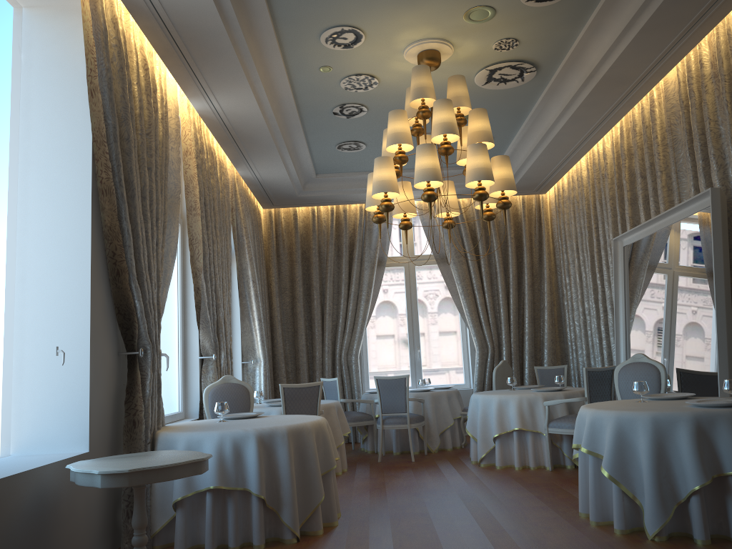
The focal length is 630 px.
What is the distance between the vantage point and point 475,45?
626 cm

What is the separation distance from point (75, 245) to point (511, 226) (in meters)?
7.98

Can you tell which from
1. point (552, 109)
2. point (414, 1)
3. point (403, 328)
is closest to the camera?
point (414, 1)

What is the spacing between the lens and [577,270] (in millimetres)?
9884

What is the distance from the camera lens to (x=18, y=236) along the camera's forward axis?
453cm

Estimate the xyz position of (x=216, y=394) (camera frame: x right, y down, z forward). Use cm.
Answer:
(-149, 120, 635)

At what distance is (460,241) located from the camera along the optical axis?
1096 cm

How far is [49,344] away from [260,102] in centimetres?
351

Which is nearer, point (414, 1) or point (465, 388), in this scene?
point (414, 1)

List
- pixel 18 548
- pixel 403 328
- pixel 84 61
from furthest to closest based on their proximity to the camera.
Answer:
pixel 403 328 > pixel 84 61 > pixel 18 548

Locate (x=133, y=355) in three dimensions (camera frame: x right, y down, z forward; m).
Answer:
(-1.82, 0.64, 4.96)

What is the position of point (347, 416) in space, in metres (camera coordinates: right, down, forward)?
(-0.26, 2.02, 9.03)

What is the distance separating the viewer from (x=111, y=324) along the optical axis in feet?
15.8

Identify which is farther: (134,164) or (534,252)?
(534,252)

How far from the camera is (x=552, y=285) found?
10.8 meters

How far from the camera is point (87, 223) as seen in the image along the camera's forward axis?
4.54m

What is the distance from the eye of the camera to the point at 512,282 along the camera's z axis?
1083 cm

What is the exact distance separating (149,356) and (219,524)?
4.53 ft

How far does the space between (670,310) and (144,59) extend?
553cm

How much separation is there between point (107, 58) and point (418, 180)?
2.60 m

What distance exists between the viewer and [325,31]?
5.85 metres

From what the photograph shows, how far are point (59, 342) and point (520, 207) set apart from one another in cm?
842

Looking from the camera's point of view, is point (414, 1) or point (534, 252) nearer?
point (414, 1)
